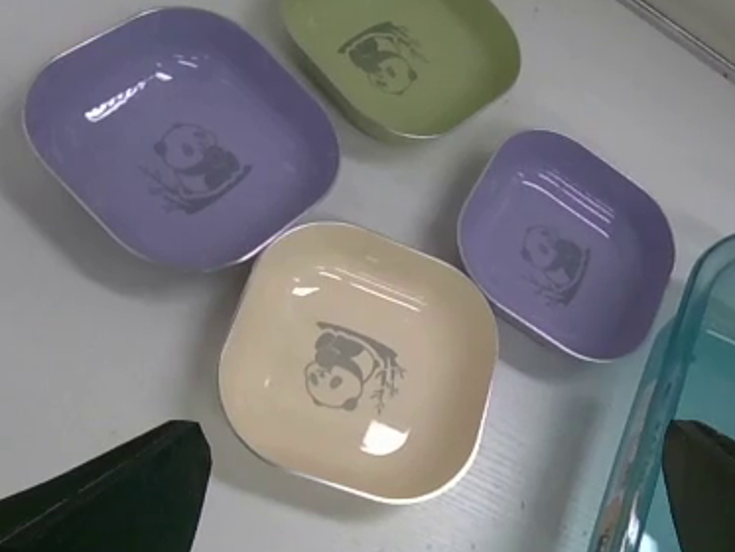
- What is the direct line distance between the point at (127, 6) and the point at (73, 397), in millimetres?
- Close to 241 millimetres.
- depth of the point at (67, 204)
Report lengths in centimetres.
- 43.7 centimetres or so.
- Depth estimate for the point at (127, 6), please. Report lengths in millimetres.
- Somewhere near 496 millimetres.
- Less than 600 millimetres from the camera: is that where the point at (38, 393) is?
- yes
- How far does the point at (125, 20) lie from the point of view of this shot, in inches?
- I'd say 17.6 inches.
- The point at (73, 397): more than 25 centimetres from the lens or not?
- yes
